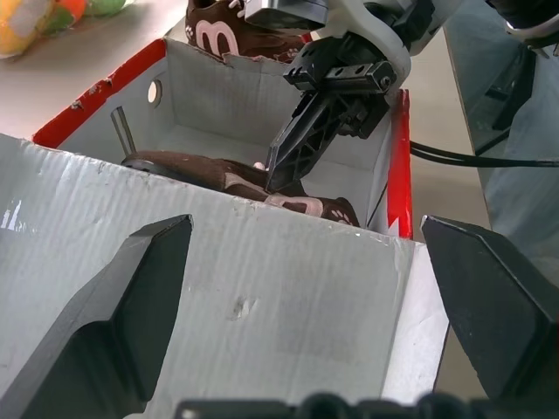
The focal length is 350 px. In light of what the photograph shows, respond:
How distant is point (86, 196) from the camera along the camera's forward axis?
0.152 m

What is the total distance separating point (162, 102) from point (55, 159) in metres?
0.145

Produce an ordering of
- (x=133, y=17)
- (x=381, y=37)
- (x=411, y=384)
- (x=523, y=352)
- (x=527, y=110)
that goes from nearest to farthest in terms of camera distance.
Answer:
(x=523, y=352) → (x=411, y=384) → (x=381, y=37) → (x=133, y=17) → (x=527, y=110)

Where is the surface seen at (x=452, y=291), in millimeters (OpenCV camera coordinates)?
(45, 21, 88)

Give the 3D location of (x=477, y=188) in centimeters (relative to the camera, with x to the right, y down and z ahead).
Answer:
(16.7, -2.0, 28.8)

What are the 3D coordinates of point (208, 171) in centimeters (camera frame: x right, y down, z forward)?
(-3.5, -2.0, 17.2)

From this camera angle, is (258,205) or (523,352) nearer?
(523,352)

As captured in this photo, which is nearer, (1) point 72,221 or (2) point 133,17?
(1) point 72,221

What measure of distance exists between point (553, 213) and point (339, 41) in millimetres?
651

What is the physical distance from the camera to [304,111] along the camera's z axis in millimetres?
208

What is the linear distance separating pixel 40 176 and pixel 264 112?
0.586 ft

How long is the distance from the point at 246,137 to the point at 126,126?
0.101 meters

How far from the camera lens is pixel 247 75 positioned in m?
0.275

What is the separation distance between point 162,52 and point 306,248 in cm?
21.7

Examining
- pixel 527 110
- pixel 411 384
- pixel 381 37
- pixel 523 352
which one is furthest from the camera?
pixel 527 110

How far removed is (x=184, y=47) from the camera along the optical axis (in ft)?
0.890

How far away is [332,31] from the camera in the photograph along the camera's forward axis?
0.652ft

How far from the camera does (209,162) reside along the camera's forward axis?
0.179 metres

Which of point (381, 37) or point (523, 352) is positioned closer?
point (523, 352)

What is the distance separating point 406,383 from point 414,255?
1.87 inches

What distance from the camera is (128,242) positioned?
3.06 inches

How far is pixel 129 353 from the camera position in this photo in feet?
0.209

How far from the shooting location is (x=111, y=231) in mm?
148
